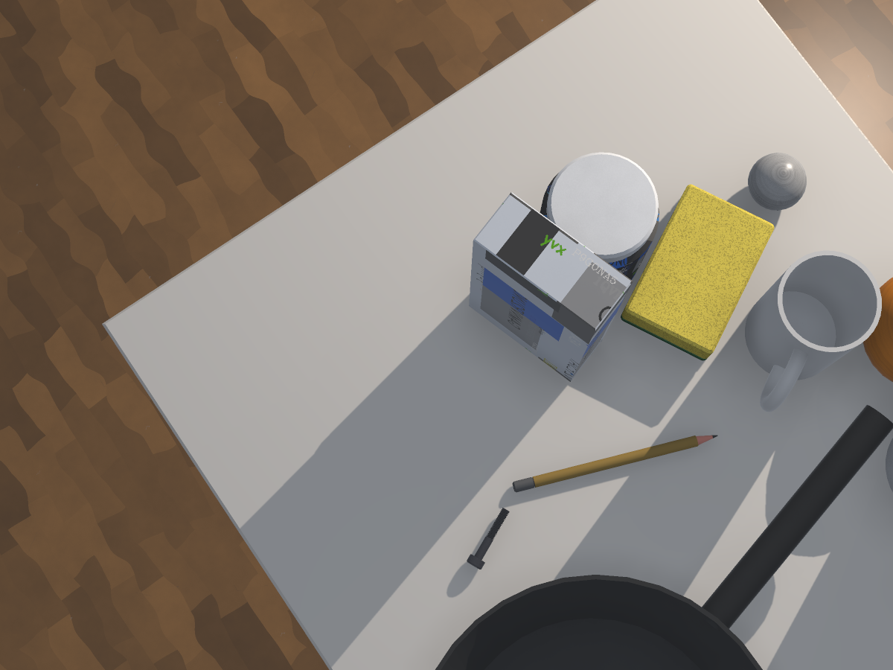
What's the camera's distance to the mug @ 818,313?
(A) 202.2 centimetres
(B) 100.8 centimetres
(B)
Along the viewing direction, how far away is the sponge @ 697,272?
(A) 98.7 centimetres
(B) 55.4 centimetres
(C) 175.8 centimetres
(A)
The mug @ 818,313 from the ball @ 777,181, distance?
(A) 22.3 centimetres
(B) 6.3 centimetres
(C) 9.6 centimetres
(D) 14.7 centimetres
(C)
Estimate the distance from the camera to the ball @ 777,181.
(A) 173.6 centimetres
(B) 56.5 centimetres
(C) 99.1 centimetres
(C)
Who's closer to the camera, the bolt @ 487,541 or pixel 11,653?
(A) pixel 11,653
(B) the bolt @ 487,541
(B)
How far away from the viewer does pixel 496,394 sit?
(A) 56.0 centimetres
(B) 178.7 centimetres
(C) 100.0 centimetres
(C)
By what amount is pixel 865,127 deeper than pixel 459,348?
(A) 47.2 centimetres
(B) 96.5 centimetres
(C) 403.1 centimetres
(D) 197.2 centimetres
(B)
